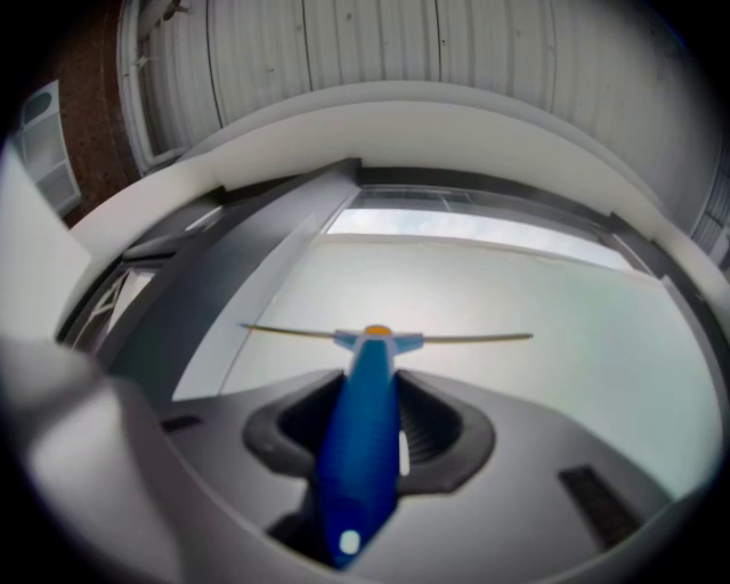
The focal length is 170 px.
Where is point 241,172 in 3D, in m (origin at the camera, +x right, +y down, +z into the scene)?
(-0.789, -0.711, 0.798)

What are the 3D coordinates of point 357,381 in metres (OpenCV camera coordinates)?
(-0.007, 0.056, 0.095)

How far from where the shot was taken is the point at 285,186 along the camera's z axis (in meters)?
0.304

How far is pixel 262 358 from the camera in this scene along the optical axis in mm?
182

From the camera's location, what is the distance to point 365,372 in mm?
99

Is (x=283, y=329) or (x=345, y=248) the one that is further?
(x=345, y=248)

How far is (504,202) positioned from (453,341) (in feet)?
2.676

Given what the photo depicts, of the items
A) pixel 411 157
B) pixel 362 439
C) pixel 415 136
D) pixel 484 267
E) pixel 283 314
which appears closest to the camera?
pixel 362 439

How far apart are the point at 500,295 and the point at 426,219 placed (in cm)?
34.0

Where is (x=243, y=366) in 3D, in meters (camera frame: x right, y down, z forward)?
(-0.155, 0.098, 0.173)

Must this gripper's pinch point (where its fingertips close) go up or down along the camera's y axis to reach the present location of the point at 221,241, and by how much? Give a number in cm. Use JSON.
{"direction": "up", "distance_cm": 10.6}

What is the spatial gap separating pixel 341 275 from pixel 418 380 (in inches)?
8.53

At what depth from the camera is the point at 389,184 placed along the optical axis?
0.717 m

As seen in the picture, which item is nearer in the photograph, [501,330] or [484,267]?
[501,330]

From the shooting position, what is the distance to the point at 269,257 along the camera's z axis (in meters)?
0.240

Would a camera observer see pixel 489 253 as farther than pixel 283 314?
Yes

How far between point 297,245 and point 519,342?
1.260 ft

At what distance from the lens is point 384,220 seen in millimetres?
483

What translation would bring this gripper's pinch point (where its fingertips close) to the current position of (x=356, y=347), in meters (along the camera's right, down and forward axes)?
(-0.002, -0.010, 0.013)

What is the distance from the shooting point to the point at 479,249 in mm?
309

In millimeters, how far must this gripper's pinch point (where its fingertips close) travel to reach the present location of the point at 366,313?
117

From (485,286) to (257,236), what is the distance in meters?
0.347

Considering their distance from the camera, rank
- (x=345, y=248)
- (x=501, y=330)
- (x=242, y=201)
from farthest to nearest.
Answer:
1. (x=242, y=201)
2. (x=345, y=248)
3. (x=501, y=330)

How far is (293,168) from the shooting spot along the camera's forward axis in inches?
30.46

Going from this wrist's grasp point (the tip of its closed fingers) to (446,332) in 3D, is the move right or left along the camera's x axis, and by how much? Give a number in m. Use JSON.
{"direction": "right", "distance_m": 0.101}

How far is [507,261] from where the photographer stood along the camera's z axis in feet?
0.914

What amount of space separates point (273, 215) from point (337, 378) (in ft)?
0.833
